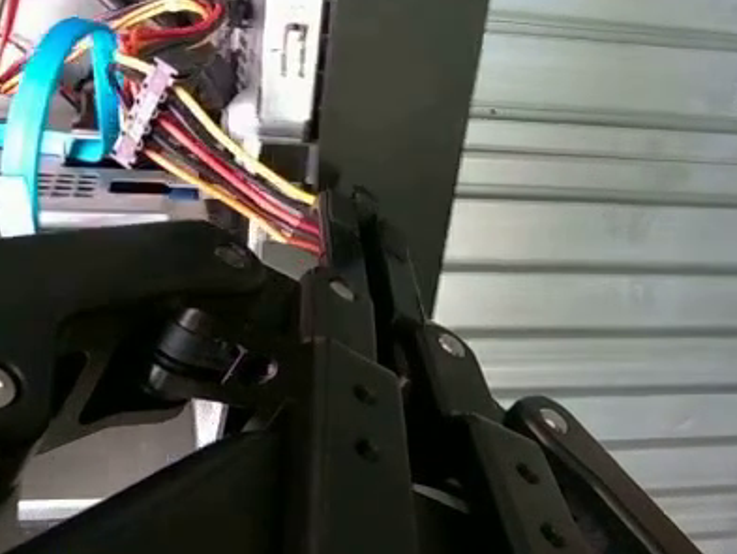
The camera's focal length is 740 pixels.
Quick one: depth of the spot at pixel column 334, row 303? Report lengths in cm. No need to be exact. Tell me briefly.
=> Looks like 12 cm.
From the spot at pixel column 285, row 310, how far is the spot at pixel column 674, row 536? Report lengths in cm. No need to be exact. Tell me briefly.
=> ~7 cm
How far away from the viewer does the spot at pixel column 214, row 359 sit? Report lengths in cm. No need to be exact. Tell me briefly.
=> 11 cm, roughly.
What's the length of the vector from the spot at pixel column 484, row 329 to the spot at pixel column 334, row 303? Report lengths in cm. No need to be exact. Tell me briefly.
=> Around 31 cm, point to point.
